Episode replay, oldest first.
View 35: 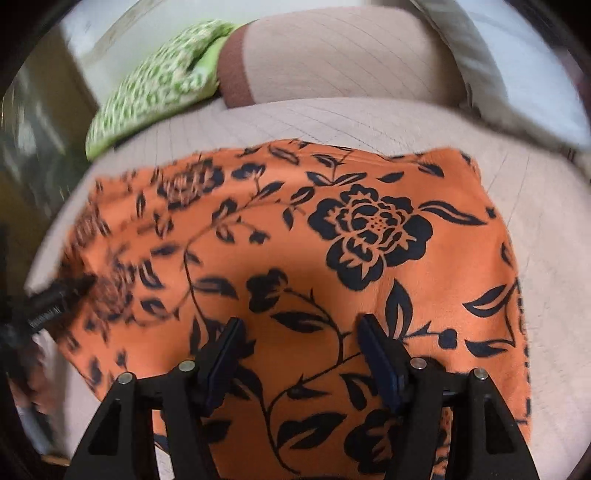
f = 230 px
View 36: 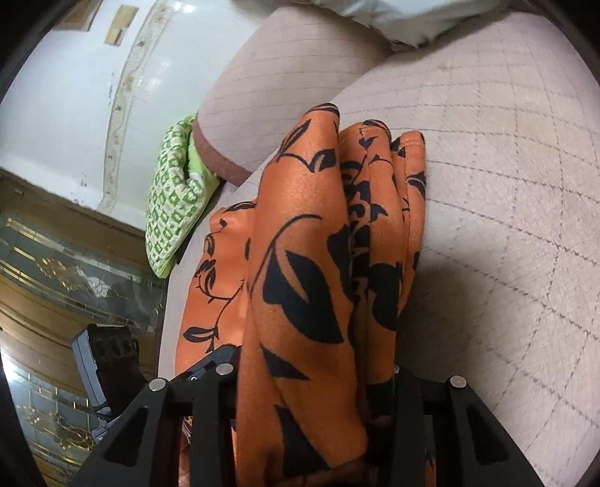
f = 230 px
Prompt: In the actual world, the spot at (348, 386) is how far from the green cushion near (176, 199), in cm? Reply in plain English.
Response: ~60.4 cm

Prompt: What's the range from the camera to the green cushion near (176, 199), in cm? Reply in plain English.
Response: Close to 51.6 cm.

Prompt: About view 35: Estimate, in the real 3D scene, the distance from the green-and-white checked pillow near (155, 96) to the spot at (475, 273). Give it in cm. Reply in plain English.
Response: I get 60.9 cm.

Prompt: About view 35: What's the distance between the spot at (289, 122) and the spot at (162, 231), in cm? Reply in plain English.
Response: Roughly 22.8 cm in a straight line.

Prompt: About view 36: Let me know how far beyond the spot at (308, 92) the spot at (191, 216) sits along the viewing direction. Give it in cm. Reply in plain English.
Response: Something like 22.3 cm.

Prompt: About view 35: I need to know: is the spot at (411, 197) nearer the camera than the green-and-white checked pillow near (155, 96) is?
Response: Yes.

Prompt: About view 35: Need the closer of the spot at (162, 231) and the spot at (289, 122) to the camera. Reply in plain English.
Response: The closer one is the spot at (162, 231).

